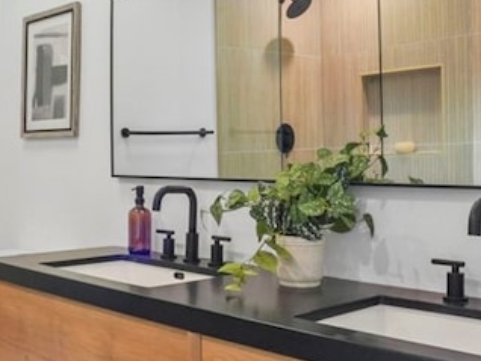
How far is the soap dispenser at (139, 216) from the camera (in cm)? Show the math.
Opposite edges: (139, 185), (139, 257)
True span ~ 23.2 cm
Span in the image = 257 - 185 = 72 px
Focal length ~ 670 px
Distance = focal length * true span / span in the image = 670 * 23.2 / 72 = 215.9 cm
